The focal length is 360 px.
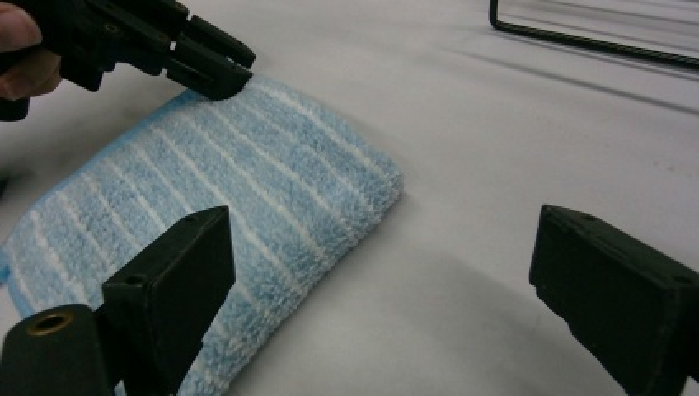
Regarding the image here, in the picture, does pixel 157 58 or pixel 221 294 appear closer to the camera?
pixel 221 294

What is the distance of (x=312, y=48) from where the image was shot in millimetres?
233

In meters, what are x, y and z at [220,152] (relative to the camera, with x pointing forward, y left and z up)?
(0.169, 0.061, 0.021)

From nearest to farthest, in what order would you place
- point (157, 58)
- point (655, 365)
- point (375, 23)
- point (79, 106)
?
1. point (655, 365)
2. point (157, 58)
3. point (375, 23)
4. point (79, 106)

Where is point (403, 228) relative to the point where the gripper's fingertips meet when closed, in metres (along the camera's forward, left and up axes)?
(0.037, -0.014, -0.006)

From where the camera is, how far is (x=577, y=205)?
13.7cm

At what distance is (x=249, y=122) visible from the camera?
0.17 m

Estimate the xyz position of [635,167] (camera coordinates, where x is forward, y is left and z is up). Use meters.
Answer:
(0.139, -0.112, 0.012)

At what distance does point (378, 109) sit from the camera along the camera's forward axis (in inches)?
7.45

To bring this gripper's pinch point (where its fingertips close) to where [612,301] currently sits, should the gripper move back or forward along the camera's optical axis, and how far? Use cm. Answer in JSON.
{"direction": "back", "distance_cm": 4.4}

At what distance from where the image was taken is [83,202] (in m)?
0.17

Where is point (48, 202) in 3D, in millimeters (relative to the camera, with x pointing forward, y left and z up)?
(175, 148, -2)

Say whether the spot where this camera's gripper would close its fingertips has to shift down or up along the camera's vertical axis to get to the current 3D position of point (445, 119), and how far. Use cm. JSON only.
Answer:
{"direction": "up", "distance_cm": 4.5}

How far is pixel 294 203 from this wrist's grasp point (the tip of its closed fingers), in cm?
4.2

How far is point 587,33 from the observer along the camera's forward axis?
0.599ft

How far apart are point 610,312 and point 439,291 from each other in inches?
2.61

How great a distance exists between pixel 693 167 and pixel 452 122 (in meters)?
0.09

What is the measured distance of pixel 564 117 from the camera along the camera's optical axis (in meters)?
0.16

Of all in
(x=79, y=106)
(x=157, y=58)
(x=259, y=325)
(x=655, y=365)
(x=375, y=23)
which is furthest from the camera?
(x=79, y=106)

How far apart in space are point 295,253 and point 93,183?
0.12m

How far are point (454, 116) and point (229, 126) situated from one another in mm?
110

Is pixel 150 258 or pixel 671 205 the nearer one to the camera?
pixel 150 258

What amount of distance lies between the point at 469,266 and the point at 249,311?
82 millimetres

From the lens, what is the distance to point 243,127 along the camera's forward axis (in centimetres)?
17.3

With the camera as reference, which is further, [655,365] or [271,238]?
[271,238]

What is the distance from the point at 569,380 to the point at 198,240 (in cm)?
11.5

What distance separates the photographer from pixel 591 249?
0.239ft
